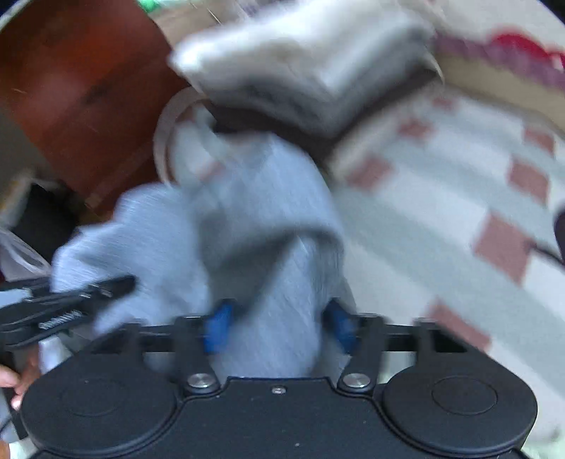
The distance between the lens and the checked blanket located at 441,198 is 27.4 centimetres.
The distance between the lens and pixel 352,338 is 8.9 centimetres.
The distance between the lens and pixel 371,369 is 6.1 centimetres.
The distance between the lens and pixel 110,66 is 40.3 centimetres.
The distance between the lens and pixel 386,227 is 28.4 centimetres.
